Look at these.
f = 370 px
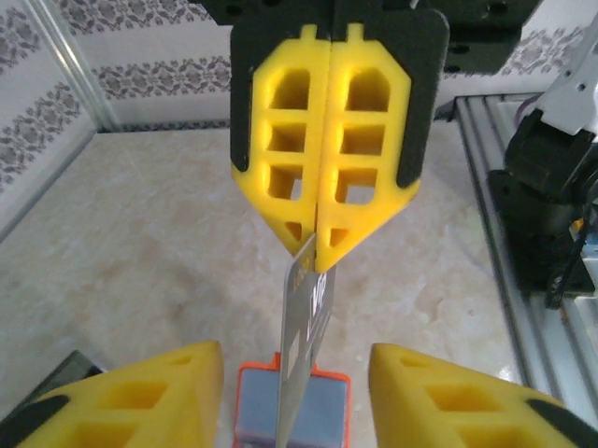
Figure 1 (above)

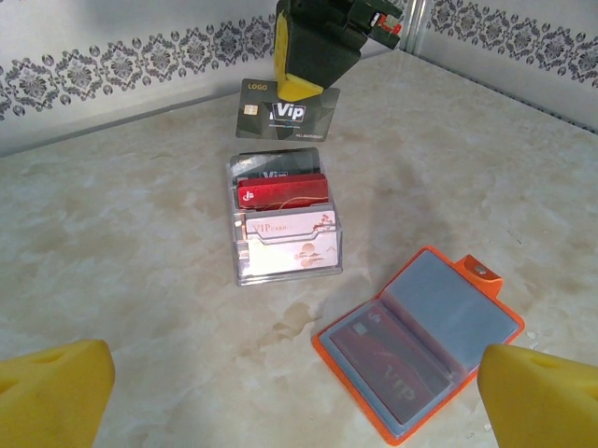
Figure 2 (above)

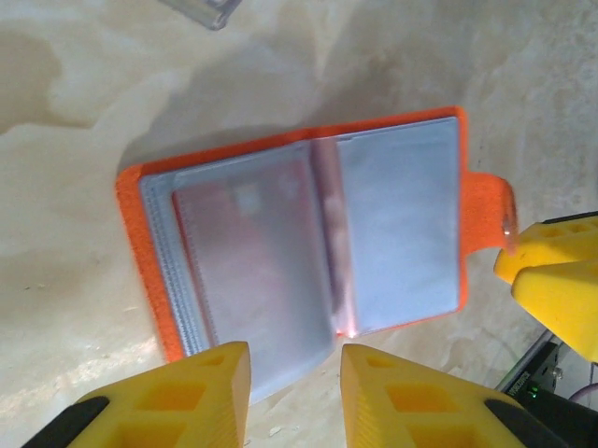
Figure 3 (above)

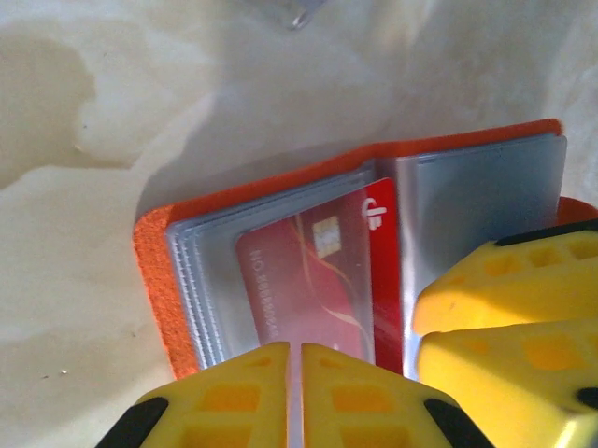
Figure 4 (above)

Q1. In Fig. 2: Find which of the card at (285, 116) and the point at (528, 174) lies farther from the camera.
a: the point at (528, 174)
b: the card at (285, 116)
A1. a: the point at (528, 174)

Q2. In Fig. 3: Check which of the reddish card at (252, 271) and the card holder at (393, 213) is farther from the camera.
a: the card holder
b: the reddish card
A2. a: the card holder

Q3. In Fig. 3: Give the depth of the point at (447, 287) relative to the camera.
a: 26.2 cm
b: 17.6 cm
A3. b: 17.6 cm

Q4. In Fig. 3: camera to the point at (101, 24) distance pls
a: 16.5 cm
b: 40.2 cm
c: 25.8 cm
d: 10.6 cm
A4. d: 10.6 cm

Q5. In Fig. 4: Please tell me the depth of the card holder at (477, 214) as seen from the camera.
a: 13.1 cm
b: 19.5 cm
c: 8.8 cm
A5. a: 13.1 cm

